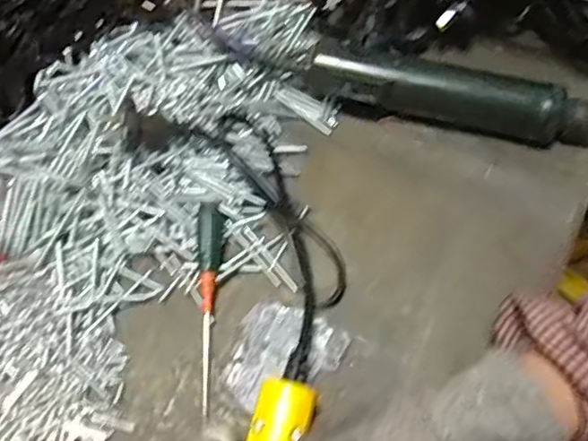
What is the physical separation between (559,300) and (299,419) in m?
1.002

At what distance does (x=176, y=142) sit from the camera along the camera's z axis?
43.4 cm

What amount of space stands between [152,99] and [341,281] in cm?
18.8

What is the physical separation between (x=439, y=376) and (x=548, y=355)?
0.325 feet

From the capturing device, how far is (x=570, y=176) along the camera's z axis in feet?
1.484

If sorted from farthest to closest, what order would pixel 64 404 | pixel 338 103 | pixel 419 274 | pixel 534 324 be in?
1. pixel 338 103
2. pixel 419 274
3. pixel 64 404
4. pixel 534 324

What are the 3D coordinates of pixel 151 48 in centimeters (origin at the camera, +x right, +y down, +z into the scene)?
(-10.7, -12.8, 45.8)

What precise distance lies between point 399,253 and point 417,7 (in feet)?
0.664

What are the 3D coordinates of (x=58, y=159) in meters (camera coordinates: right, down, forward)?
(-0.163, -0.043, 0.424)

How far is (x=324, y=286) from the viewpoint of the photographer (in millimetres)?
416

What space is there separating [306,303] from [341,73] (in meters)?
0.171

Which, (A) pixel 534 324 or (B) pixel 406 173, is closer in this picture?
(A) pixel 534 324

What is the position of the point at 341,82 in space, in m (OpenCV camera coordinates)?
(0.035, -0.101, 0.450)

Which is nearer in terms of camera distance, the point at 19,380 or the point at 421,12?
the point at 19,380

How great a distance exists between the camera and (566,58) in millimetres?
498

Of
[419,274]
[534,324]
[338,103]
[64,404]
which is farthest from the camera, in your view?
[338,103]

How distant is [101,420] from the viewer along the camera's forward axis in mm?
382

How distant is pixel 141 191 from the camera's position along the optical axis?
42.1 cm

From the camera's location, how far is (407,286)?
16.51 inches

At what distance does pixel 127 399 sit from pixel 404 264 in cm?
20.4

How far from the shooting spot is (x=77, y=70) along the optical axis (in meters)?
0.448

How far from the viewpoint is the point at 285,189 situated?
0.445 m
